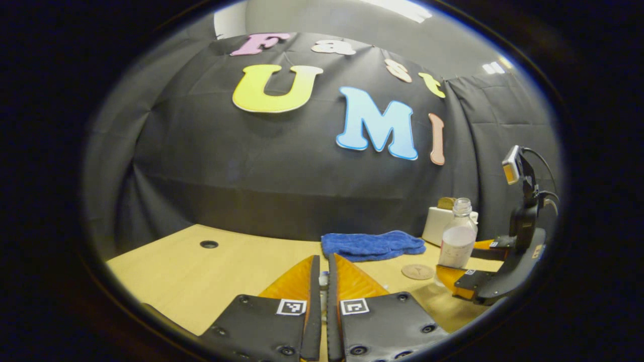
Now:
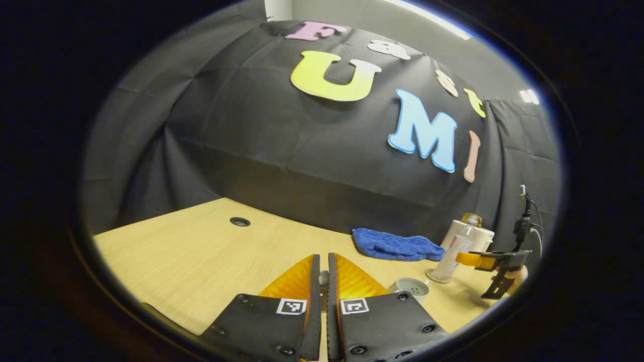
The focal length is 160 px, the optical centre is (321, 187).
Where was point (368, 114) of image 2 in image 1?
[314, 119]
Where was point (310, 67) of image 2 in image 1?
[250, 83]
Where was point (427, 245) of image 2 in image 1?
[404, 239]
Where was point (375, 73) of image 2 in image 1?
[316, 76]
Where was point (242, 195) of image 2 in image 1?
[210, 220]
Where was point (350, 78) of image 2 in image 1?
[290, 86]
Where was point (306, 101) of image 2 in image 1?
[249, 119]
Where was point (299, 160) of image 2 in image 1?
[251, 178]
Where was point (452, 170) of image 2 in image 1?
[414, 157]
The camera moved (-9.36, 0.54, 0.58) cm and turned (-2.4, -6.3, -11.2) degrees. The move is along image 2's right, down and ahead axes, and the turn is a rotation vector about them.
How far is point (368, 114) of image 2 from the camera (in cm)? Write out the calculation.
Same point in image 1: (314, 119)
Lens distortion: too large to triangulate
Estimated depth ≈ 52.0 cm
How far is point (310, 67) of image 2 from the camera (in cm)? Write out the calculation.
Same point in image 1: (250, 83)
Lens distortion: too large to triangulate
Estimated depth ≈ 47.6 cm
